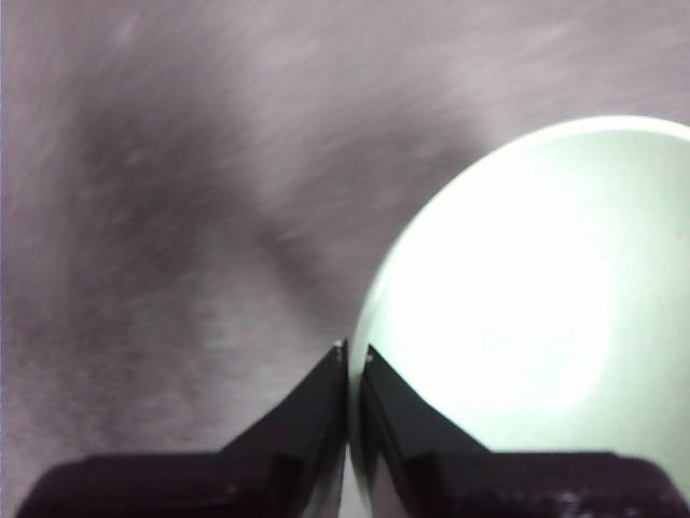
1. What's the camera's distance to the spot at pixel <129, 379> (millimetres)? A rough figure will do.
215
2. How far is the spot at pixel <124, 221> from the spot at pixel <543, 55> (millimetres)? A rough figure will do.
266
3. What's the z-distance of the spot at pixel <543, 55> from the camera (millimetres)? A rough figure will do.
312
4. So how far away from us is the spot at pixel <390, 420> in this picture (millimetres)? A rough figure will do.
89
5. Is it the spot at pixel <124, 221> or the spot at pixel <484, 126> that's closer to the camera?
spot at pixel <124, 221>
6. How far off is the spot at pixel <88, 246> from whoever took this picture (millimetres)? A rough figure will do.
220
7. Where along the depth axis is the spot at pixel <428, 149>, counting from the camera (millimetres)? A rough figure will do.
276
